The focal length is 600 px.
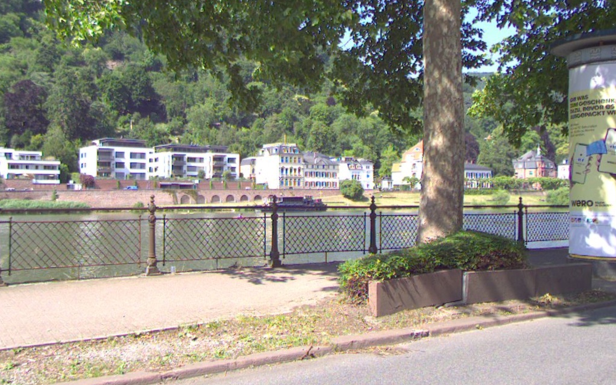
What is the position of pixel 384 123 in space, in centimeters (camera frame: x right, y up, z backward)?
(214, 190, -1740)

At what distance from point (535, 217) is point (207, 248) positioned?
9.76 metres

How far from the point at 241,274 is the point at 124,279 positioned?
192 centimetres

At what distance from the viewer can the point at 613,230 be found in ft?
37.6

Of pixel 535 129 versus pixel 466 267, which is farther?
pixel 535 129

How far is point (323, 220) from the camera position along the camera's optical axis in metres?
12.1

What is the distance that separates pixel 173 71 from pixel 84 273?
11.5ft

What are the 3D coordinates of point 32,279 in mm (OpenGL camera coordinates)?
(-4198, -1285, -8695)

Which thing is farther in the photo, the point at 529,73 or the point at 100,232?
the point at 529,73

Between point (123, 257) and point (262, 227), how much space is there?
9.26ft

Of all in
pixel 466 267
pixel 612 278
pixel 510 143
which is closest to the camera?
pixel 466 267

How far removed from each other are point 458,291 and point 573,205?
15.8 ft

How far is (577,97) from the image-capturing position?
1174 centimetres

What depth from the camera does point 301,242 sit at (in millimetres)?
11789

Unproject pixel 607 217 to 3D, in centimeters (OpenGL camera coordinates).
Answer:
(534, -42, -1148)

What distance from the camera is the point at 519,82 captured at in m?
21.4

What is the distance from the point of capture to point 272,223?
11301mm

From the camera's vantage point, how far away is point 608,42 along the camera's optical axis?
11399mm

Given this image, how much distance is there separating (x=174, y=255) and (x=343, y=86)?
375 inches

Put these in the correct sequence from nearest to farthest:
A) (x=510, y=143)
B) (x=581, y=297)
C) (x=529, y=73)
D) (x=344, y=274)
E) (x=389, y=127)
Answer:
(x=344, y=274) < (x=581, y=297) < (x=389, y=127) < (x=529, y=73) < (x=510, y=143)

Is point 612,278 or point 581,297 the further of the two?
point 612,278

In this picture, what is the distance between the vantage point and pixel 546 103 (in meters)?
20.2

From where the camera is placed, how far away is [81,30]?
24.0ft
